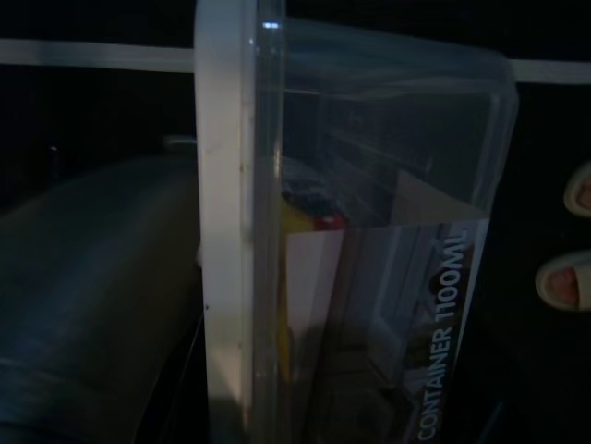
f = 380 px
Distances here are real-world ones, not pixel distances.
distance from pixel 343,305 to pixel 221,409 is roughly 3 centimetres
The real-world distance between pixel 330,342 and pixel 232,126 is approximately 4 centimetres.
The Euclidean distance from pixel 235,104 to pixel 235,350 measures 4 centimetres.
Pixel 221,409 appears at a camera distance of 7 centimetres.
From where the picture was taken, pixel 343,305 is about 7 centimetres away.
